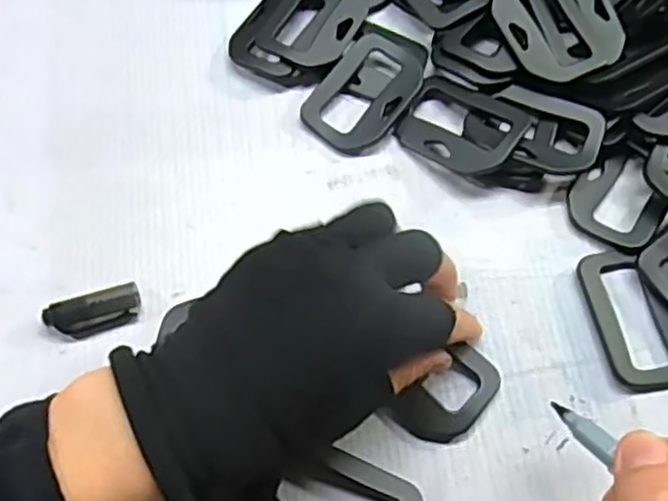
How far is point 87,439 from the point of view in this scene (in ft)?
0.721

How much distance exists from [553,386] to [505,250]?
0.063 meters

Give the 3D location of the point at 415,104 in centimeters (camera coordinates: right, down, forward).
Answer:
(3.9, -7.0, 34.4)

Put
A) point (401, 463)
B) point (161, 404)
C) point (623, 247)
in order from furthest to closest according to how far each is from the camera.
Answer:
point (623, 247)
point (401, 463)
point (161, 404)

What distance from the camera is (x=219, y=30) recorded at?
0.367 m

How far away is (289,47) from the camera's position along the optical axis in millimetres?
353

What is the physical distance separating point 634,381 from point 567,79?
0.457 ft

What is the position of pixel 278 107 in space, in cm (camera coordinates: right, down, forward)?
(-2.7, -7.0, 34.8)

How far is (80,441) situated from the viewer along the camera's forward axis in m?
0.219

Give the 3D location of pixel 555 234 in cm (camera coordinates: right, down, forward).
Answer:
(10.0, -0.7, 32.2)

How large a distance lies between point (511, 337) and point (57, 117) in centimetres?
23.8

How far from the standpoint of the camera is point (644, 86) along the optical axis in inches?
12.92

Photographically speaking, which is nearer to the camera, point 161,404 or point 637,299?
point 161,404

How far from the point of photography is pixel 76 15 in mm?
372

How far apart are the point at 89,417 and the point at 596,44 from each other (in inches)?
10.98

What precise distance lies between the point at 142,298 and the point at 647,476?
0.206m

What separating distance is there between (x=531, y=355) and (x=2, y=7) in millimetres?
318

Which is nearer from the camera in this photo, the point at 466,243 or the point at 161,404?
the point at 161,404

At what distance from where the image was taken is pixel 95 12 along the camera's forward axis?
0.374 m

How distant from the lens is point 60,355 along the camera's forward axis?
29.9cm

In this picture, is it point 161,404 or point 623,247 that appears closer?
point 161,404

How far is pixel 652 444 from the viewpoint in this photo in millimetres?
227

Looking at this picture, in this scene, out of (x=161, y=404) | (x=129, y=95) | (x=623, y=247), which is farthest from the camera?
(x=129, y=95)
